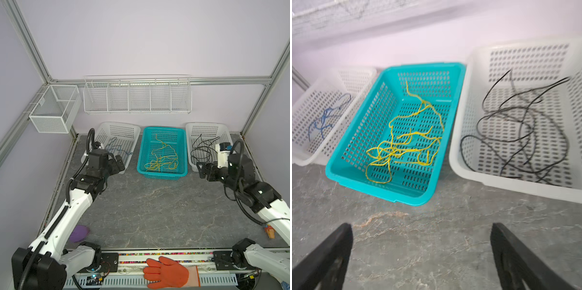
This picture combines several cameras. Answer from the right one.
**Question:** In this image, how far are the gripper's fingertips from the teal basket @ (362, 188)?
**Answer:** 25.0cm

